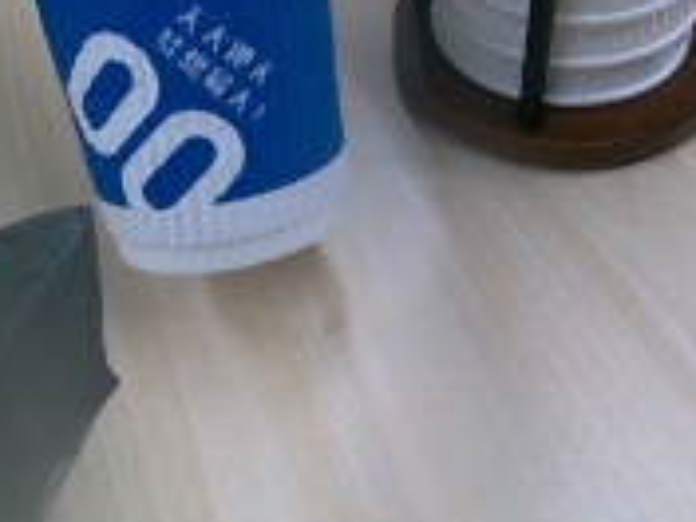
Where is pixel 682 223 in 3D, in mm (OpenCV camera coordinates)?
(92, -10, 236)

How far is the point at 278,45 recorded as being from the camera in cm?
16.5

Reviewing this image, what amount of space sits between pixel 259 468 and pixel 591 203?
116mm

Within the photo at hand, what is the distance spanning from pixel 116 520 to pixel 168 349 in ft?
0.145

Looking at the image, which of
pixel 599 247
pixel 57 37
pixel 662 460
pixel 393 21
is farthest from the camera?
pixel 393 21

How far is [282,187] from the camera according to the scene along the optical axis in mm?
178

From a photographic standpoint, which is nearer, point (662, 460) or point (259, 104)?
point (259, 104)

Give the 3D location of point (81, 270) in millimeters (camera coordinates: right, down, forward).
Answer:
(-28, 1, 90)

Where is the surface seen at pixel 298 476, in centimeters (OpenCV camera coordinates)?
(-1.2, 5.0, 20.5)

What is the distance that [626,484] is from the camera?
0.652ft

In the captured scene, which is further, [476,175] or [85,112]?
[476,175]

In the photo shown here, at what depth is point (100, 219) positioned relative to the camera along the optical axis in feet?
0.826

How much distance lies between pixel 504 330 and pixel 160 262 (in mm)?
90

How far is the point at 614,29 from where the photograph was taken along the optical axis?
0.222 meters

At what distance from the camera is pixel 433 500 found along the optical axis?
0.656 feet

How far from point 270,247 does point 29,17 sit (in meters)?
0.182

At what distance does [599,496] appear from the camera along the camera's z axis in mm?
198

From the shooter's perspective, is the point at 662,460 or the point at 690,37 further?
the point at 690,37

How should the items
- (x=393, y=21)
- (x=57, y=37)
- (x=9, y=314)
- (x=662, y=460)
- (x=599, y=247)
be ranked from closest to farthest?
1. (x=9, y=314)
2. (x=57, y=37)
3. (x=662, y=460)
4. (x=599, y=247)
5. (x=393, y=21)

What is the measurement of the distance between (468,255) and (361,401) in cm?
5.1

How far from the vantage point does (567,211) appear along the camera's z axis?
24.1 cm

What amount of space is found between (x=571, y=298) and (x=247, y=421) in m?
0.089

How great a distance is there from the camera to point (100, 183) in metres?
0.182
